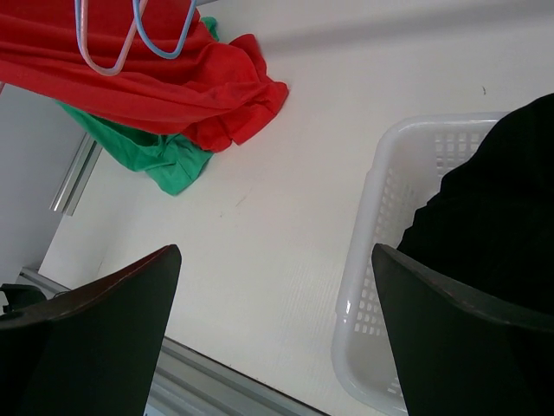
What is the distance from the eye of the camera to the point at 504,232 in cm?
26.4

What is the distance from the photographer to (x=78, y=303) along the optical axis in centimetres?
8.3

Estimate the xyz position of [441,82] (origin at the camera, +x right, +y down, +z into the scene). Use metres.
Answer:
(0.218, -0.173, 0.446)

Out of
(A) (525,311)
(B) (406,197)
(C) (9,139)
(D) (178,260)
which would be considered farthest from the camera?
(C) (9,139)

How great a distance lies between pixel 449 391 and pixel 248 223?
1.453ft

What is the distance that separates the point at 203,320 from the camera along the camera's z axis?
49.5cm

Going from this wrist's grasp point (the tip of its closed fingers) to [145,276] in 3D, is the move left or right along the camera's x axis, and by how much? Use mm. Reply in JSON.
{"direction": "left", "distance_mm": 43}

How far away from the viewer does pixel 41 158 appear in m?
0.769

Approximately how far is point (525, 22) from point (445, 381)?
1.686 ft

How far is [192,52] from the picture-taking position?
613 mm

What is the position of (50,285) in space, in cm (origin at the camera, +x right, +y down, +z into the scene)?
(-48.2, 15.4, 70.9)

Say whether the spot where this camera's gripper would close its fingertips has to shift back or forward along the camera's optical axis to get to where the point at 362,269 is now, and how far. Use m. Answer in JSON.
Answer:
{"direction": "forward", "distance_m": 0.160}

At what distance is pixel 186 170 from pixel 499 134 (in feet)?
1.511

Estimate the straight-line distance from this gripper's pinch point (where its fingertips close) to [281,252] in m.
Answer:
0.325

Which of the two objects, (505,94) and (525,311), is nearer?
(525,311)

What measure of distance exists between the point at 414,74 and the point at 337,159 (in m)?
0.159

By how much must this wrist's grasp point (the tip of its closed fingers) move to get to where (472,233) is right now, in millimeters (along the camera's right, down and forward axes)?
(163, 0, 130)

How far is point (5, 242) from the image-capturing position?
74.1 cm

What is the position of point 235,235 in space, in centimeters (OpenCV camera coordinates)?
(-6.5, 3.5, 52.1)

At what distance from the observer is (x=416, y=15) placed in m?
0.502

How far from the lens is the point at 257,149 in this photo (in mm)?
559

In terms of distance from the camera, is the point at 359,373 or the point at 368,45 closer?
the point at 359,373

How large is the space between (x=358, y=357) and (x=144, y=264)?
0.240 metres

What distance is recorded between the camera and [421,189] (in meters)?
0.384

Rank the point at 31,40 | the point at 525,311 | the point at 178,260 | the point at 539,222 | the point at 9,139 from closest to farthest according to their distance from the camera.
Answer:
1. the point at 525,311
2. the point at 178,260
3. the point at 539,222
4. the point at 31,40
5. the point at 9,139

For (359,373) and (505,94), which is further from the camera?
(505,94)

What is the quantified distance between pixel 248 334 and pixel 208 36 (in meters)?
0.555
